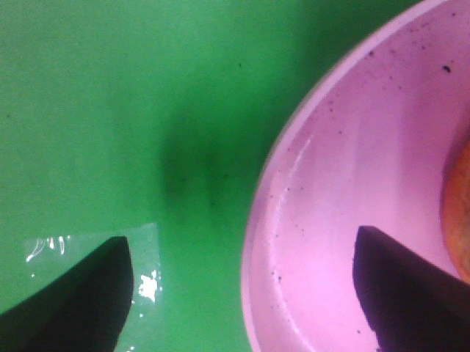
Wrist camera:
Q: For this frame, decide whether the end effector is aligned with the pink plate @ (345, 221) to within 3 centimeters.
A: No.
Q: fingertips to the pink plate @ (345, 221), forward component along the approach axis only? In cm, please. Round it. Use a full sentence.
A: Ignoring sideways offset, the pink plate @ (345, 221) is ahead of the fingertips along the gripper's axis by 3 centimeters.
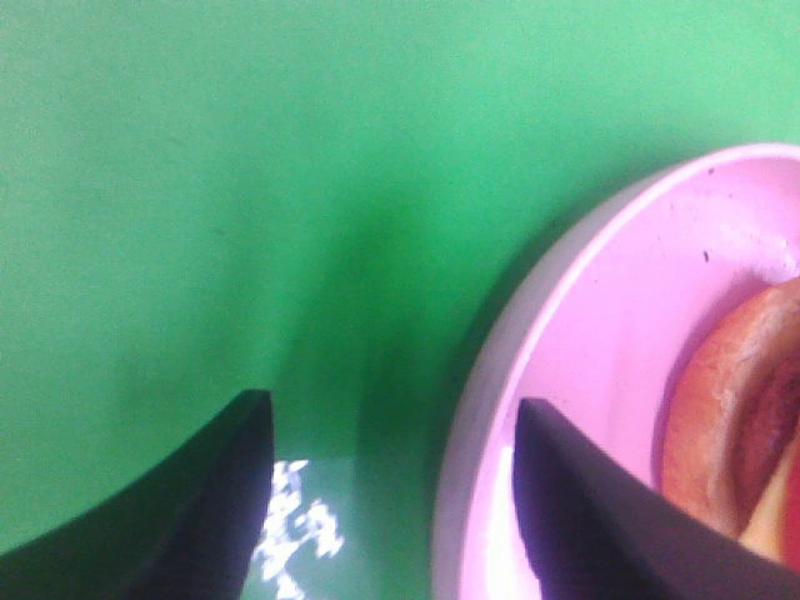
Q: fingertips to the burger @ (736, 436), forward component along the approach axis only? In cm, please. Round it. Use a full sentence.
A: Ignoring sideways offset, the burger @ (736, 436) is ahead of the fingertips along the gripper's axis by 4 centimeters.
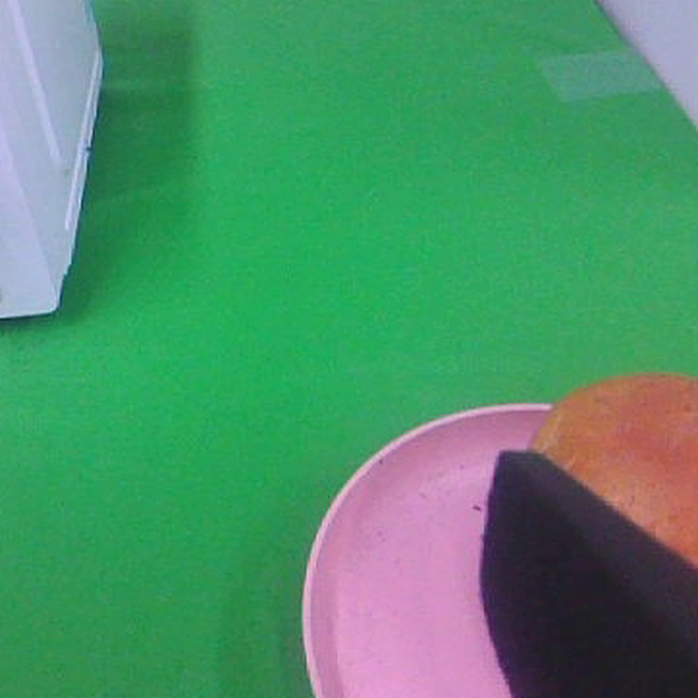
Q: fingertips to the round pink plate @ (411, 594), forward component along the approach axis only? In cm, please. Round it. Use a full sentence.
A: Ignoring sideways offset, the round pink plate @ (411, 594) is ahead of the fingertips along the gripper's axis by 22 centimeters.
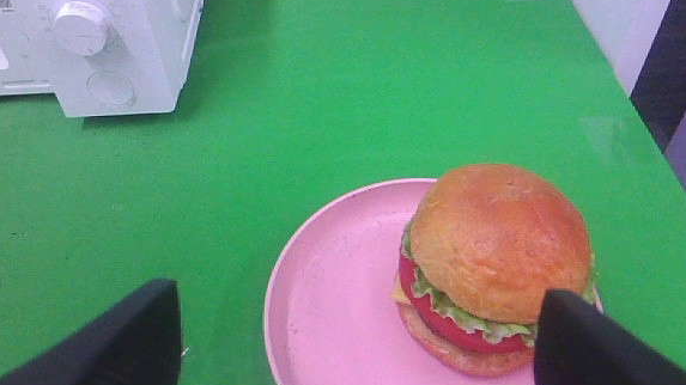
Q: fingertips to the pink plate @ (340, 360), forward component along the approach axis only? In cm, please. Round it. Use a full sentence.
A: Ignoring sideways offset, the pink plate @ (340, 360) is ahead of the fingertips along the gripper's axis by 19 centimeters.
